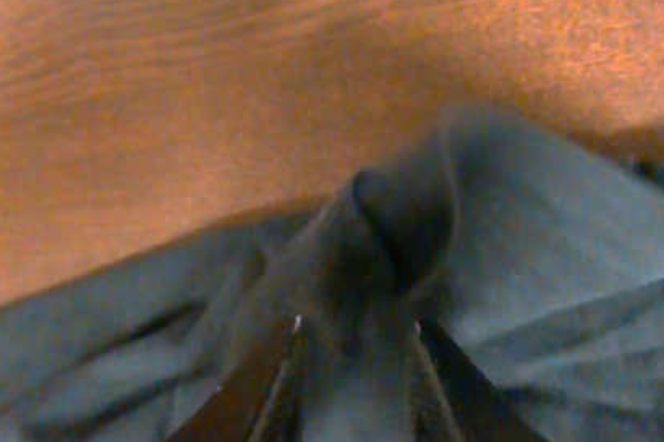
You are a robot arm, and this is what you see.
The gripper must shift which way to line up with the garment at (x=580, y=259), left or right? right
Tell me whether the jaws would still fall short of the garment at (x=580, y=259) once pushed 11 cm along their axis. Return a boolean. False
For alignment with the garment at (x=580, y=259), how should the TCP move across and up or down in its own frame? 6.5 cm right and 2.0 cm down
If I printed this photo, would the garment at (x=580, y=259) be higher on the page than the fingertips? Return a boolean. True
